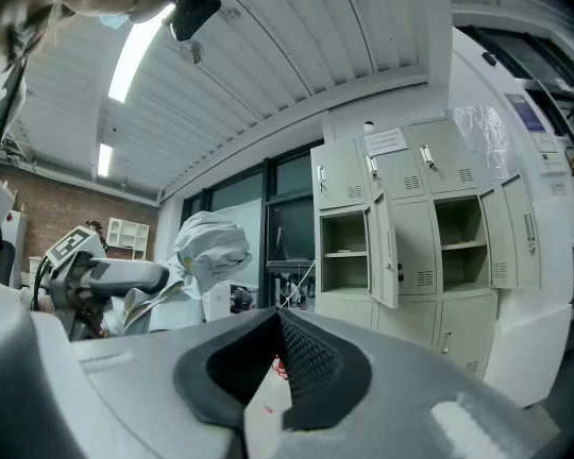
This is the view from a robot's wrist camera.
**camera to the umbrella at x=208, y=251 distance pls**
Approximately 16.1 cm.

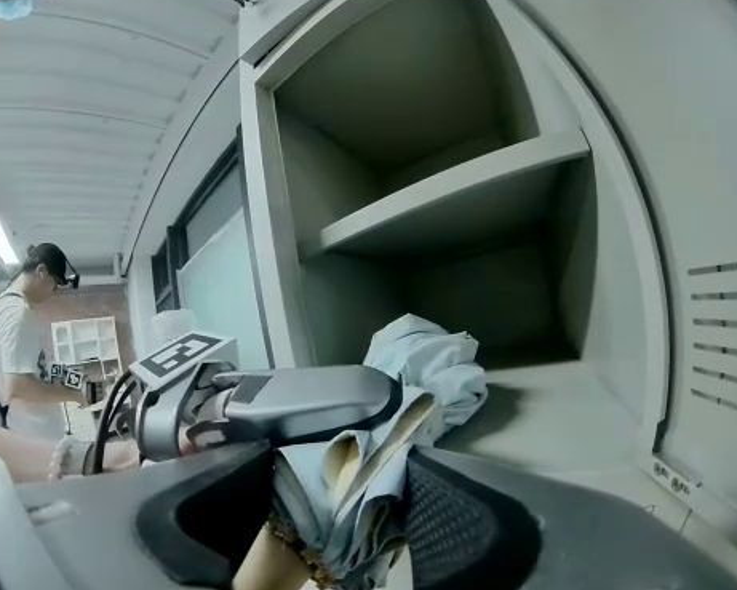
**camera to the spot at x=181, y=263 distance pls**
Approximately 236.3 cm.

